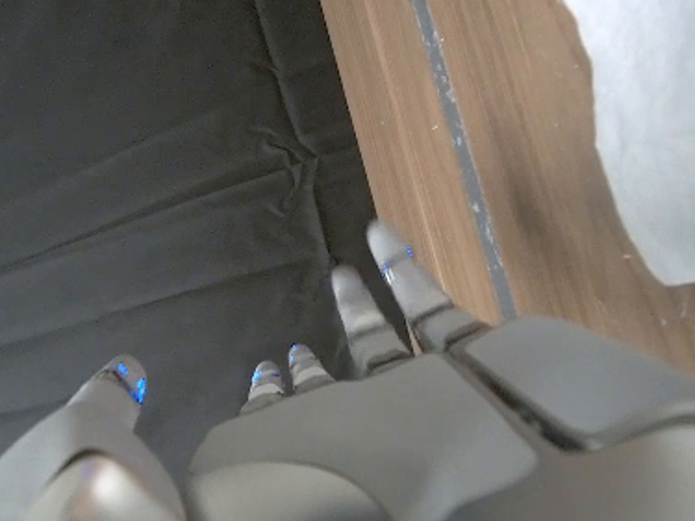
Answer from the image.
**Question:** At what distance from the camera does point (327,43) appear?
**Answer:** 0.540 m

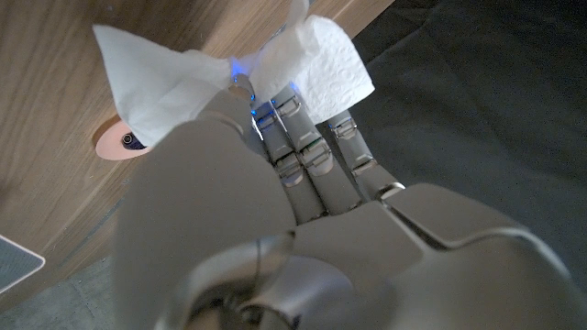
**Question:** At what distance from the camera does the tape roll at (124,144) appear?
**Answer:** 0.251 m

